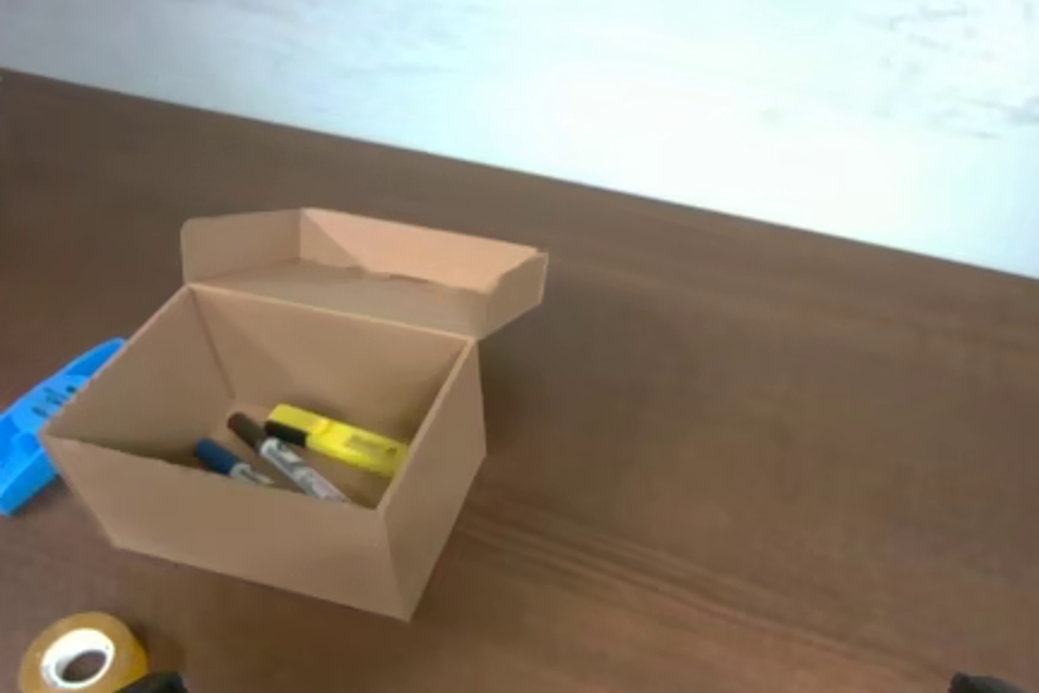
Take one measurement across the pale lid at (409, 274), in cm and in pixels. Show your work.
Physical size ≈ 23.3 cm
Endpoints: (182, 233), (540, 298)
Size in the image = √((540 - 182)² + (298 - 233)²) = 364 px
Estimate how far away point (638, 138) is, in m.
0.72
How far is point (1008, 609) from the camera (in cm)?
45.2
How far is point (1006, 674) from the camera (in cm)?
42.4
